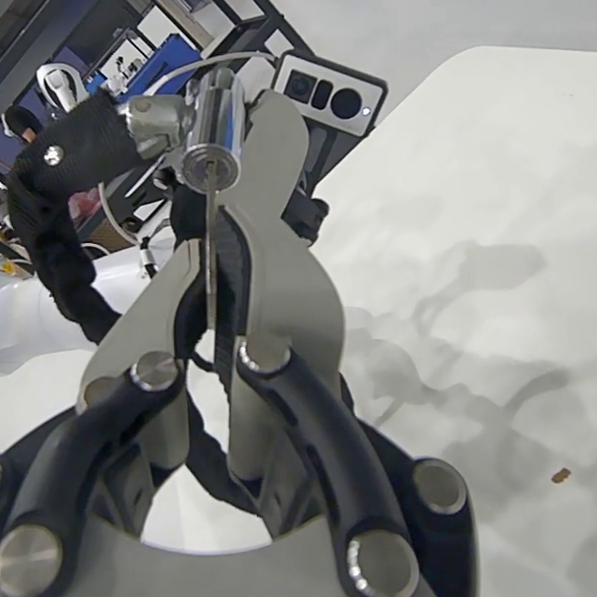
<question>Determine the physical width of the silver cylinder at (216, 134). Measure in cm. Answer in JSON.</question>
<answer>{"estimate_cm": 1.6}</answer>
